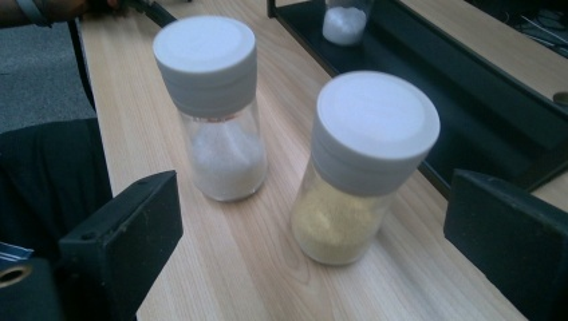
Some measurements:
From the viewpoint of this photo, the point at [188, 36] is 15.4 cm away.
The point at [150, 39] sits 36.3 cm from the camera.
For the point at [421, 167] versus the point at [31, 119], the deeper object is the point at [31, 119].
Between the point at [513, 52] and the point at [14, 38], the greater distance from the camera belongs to the point at [14, 38].
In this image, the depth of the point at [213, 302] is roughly 18.1 cm.
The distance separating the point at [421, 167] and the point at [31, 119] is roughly 127.5 cm.
